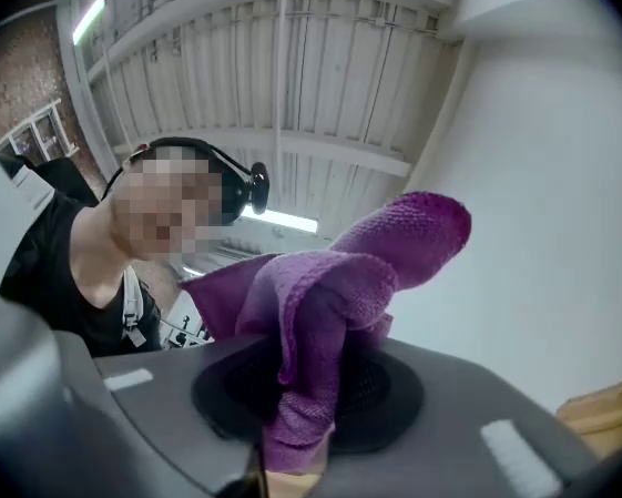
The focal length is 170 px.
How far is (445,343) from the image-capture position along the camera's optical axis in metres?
0.81

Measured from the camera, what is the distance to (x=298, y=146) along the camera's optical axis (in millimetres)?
1491

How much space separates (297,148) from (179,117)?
188.5cm

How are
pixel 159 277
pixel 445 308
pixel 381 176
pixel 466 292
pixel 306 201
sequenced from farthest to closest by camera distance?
pixel 159 277 > pixel 306 201 > pixel 381 176 > pixel 445 308 > pixel 466 292

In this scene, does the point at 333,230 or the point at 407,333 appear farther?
the point at 333,230

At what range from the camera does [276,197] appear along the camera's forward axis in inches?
95.48

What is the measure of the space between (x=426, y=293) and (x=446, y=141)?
1225 millimetres

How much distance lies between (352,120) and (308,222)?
117.1cm

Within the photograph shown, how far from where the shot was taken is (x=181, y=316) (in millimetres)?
4109

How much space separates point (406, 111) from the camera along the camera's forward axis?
1.19m

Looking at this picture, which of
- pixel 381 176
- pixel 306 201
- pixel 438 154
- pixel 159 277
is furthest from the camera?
pixel 159 277

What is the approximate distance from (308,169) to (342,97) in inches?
35.34

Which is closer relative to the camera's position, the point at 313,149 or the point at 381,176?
the point at 313,149

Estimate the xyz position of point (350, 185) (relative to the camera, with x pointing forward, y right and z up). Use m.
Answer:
(1.999, 0.499, 0.792)

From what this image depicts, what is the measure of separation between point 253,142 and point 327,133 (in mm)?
796

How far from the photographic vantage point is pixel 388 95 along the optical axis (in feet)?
3.71

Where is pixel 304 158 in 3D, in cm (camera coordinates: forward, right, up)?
(185.0, -8.2, 107.8)

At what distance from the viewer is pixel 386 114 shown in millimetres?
1273

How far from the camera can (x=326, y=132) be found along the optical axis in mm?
1563

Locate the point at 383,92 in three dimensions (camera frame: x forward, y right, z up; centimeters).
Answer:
(112.2, 65.5, 142.9)

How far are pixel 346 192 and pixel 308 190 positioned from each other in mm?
507

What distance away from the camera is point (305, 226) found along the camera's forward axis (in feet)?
6.36
